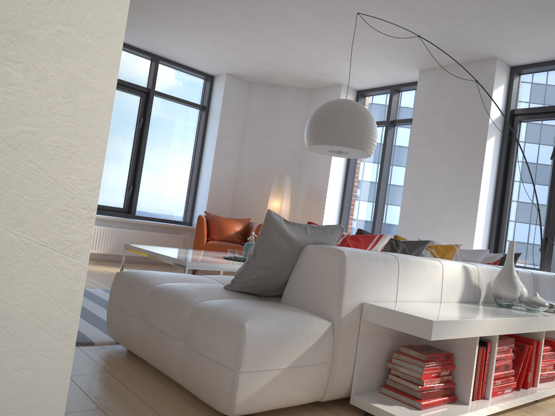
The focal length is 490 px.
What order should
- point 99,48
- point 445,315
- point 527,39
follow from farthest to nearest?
1. point 527,39
2. point 445,315
3. point 99,48

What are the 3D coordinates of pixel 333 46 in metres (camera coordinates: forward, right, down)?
(5.78, 0.67, -1.92)

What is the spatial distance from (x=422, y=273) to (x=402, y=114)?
15.5 ft

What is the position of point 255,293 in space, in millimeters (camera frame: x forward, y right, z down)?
(2439, -110, 430)

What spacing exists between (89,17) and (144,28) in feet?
20.8

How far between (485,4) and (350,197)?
11.6 feet

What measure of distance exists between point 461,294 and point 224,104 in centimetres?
543

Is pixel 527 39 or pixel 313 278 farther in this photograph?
pixel 527 39

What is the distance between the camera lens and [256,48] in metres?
6.22

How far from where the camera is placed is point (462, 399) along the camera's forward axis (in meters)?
2.31

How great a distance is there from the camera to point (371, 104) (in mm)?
7290

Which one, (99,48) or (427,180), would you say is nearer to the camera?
(99,48)

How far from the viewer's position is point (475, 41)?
5.10 meters

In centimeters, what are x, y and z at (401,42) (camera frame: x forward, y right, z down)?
(539, 138, -183)

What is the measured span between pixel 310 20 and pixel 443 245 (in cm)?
306

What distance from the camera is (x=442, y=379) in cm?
226

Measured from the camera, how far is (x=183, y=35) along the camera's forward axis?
612 cm

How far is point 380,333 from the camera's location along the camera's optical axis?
230 cm

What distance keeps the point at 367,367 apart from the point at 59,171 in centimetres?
216

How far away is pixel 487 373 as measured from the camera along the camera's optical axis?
7.96 ft

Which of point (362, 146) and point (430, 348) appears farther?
point (362, 146)

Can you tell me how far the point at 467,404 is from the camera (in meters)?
2.29

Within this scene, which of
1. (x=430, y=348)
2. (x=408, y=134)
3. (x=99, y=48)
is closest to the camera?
(x=99, y=48)
